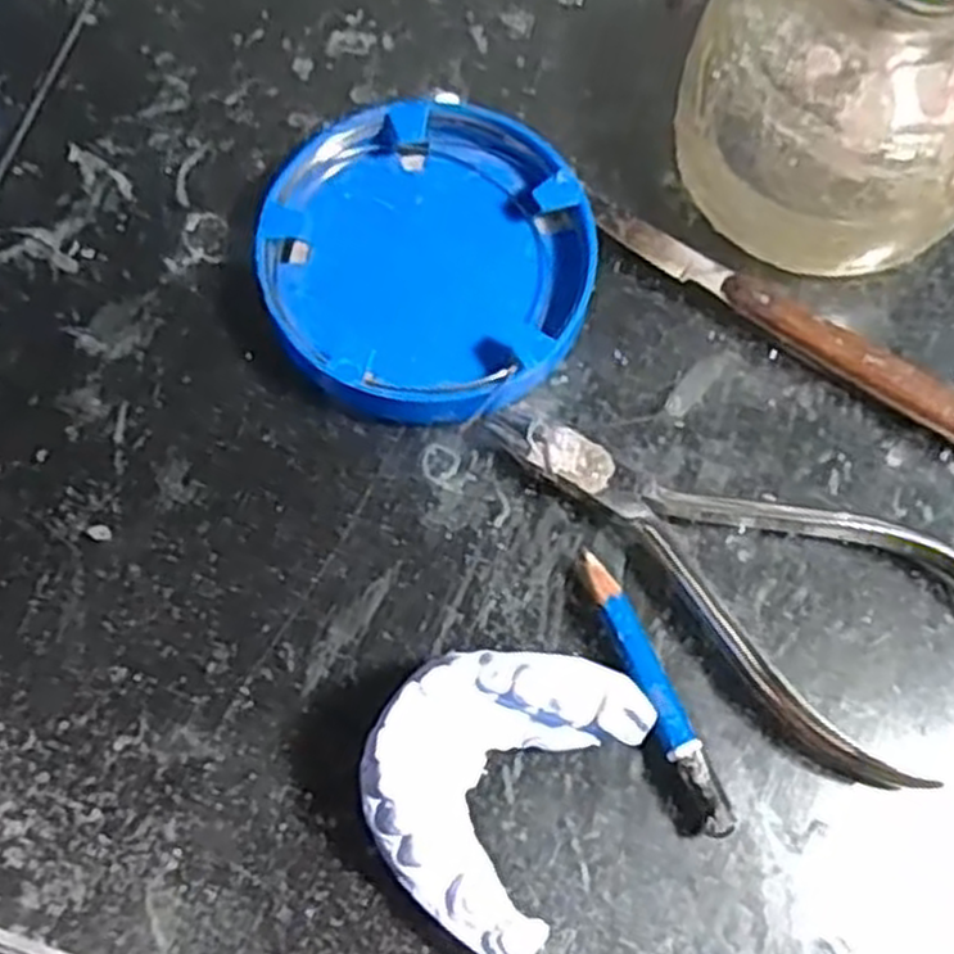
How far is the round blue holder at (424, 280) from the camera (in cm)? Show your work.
Edges: (252, 261), (597, 261)
Real span across the view ≈ 8.4 cm
Span in the image = 597 - 252 = 345 px
Focal length ≈ 1020 px
Depth = focal length × real span / span in the image = 1020 × 8.4 / 345 = 24.8 cm
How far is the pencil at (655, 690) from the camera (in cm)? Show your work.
Edges: (591, 551), (724, 838)
Real span across the view ≈ 6.8 cm
Span in the image = √((724 - 591)² + (838 - 551)²) = 316 px
Depth = focal length × real span / span in the image = 1020 × 6.8 / 316 = 21.9 cm
